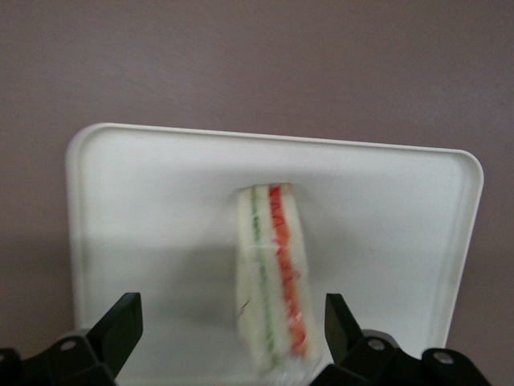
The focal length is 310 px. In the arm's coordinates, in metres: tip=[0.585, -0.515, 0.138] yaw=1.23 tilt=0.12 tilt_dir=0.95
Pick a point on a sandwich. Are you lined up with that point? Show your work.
Sandwich: at (272, 277)
Where the gripper would land: (229, 225)
Error right in the image: about 0.029 m
Error up in the image: about -0.020 m
Image right, in the arm's axes = (cos(yaw), sin(yaw)) = (cos(1.23), sin(1.23)) = (0.334, 0.942)
Image up, in the arm's axes = (-sin(yaw), cos(yaw)) = (-0.942, 0.334)
Move = error right * image right + error up * image up = 0.029 * (0.334, 0.942) + (-0.020) * (-0.942, 0.334) = (0.029, 0.021) m
Target = tip + move = (0.585, -0.515) + (0.029, 0.021) = (0.614, -0.494) m
Distance to move = sqrt(0.029^2 + 0.021^2) = 0.036 m
Lined up (within 0.02 m)? 0.036 >= 0.02, so no
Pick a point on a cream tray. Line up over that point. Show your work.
Cream tray: at (161, 209)
Where the gripper would land: (229, 225)
Error right in the image: about -0.060 m
Error up in the image: about 0.018 m
Image right, in the arm's axes = (cos(yaw), sin(yaw)) = (cos(1.23), sin(1.23)) = (0.334, 0.942)
Image up, in the arm's axes = (-sin(yaw), cos(yaw)) = (-0.942, 0.334)
Move = error right * image right + error up * image up = -0.060 * (0.334, 0.942) + 0.018 * (-0.942, 0.334) = (-0.037, -0.051) m
Target = tip + move = (0.585, -0.515) + (-0.037, -0.051) = (0.548, -0.566) m
Distance to move = sqrt((-0.037)^2 + (-0.051)^2) = 0.063 m
Lined up before the move (within 0.02 m)? 0.063 >= 0.02, so no
